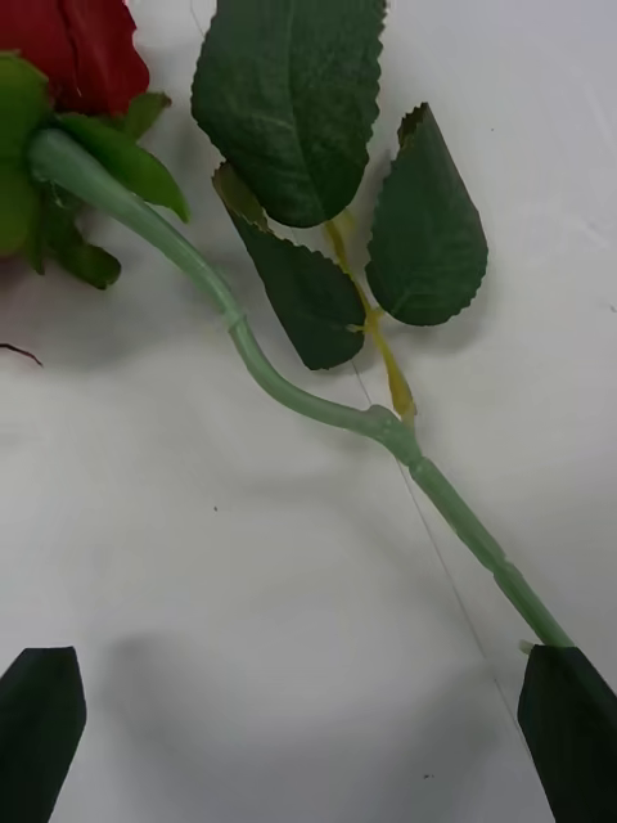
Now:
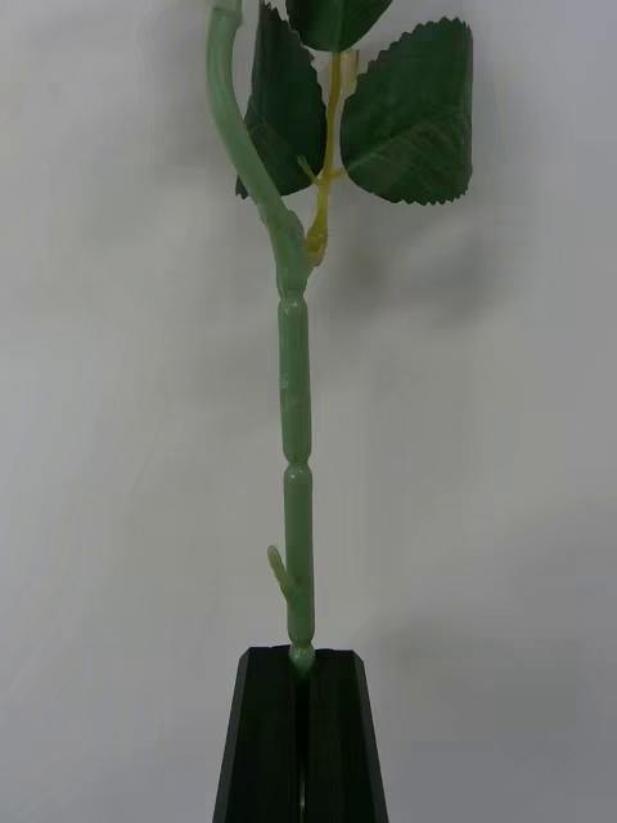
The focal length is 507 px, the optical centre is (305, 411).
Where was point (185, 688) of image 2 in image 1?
out of view
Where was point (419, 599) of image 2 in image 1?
out of view
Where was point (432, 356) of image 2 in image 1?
out of view
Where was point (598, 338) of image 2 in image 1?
out of view
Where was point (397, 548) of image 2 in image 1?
out of view
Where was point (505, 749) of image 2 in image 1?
out of view
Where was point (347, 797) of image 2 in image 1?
on the gripper
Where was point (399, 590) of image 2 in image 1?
out of view
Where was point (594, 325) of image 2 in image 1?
out of view
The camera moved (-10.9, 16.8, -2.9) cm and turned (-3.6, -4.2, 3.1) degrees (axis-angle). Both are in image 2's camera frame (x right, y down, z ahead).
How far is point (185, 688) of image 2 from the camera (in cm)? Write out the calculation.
Match in image 1: out of view, so can't triangulate
Depth ~ 15.7 cm
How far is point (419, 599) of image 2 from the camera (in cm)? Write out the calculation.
Match in image 1: out of view, so can't triangulate
Depth ~ 15.4 cm
